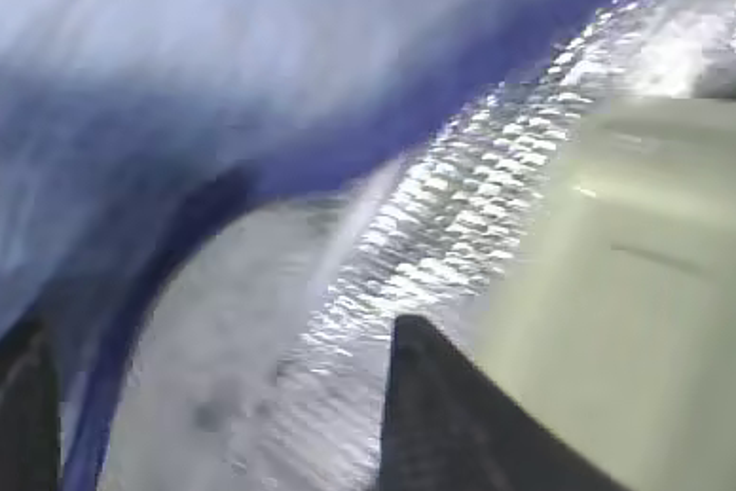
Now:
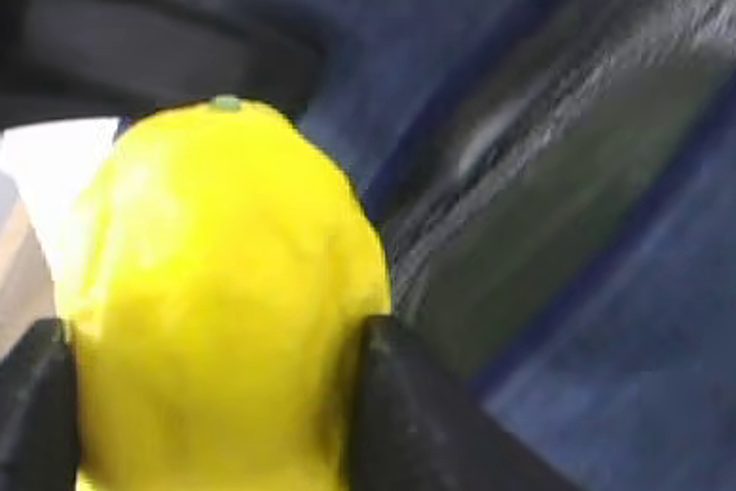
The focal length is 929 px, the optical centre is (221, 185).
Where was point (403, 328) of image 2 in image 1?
on the gripper
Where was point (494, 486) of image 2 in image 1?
on the gripper
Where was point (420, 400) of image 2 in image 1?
on the gripper
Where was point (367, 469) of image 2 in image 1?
on the gripper
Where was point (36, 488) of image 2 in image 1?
on the gripper
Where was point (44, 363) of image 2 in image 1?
on the gripper
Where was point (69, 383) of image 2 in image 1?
on the gripper
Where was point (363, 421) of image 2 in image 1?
on the gripper
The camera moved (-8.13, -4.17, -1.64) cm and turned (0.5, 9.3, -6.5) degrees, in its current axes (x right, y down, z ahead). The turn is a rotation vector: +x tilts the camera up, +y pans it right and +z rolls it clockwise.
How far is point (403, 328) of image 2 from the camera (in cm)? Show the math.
In image 1: it moves with the camera, so can't triangulate
Depth ≈ 11.2 cm
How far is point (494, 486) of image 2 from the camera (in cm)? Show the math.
In image 1: it moves with the camera, so can't triangulate
Depth ≈ 8.0 cm
